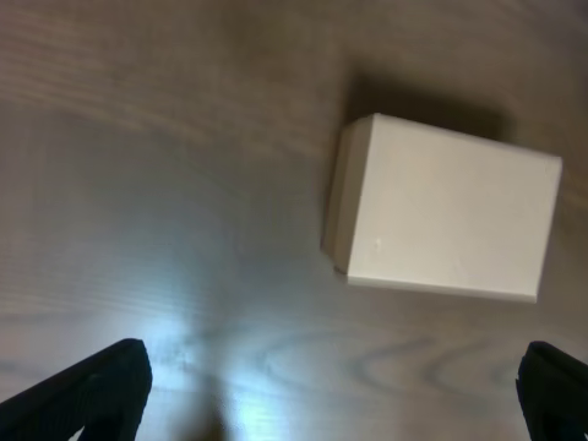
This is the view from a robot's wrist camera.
[request] Quick one: depth of the point at (333, 179)?
[reply] The camera sees the point at (333, 179) at a depth of 42.4 centimetres.
[request] From the point at (467, 210), how far is the point at (333, 179)?
[reply] The point at (333, 179) lies at a distance from the point at (467, 210) of about 14.2 centimetres.
[request] Tell me how far into the scene the point at (466, 206) sits, measured from the camera.
[reply] The point at (466, 206) has a depth from the camera of 34.3 centimetres.
[request] Along the viewing direction, how far away is the point at (181, 368)?
[reply] The point at (181, 368) has a depth from the camera of 41.9 centimetres.
[request] Would the point at (281, 205) be more than 70 centimetres from the camera in this shot?
[reply] Nope
